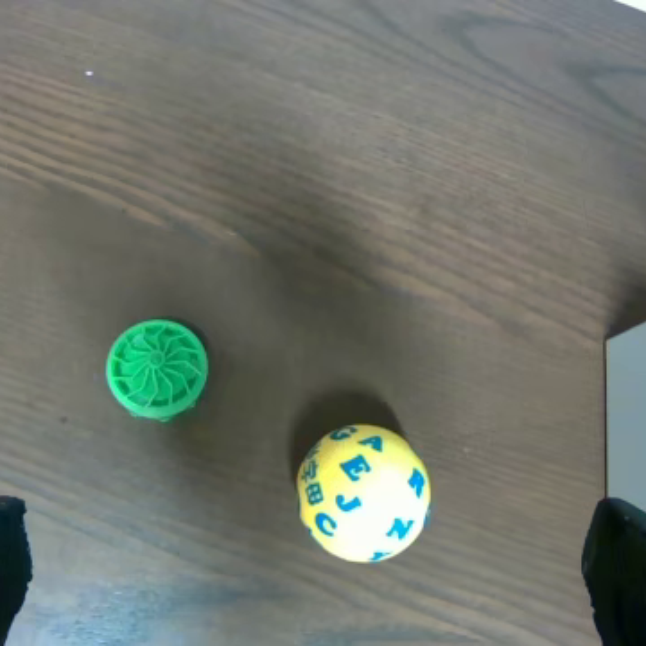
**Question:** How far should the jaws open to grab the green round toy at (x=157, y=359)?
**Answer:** Just about 51 mm.

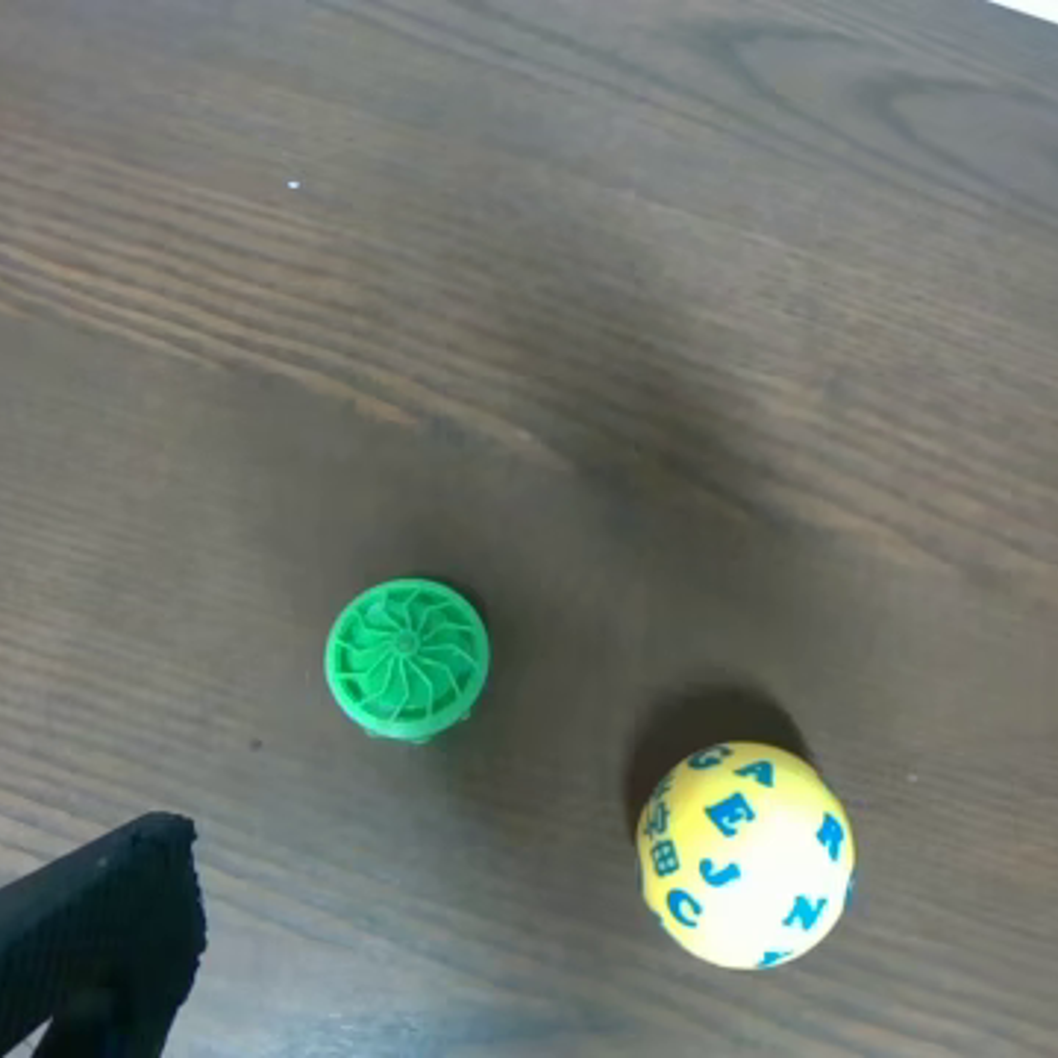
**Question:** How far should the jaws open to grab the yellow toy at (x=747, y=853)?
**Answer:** Just about 61 mm.

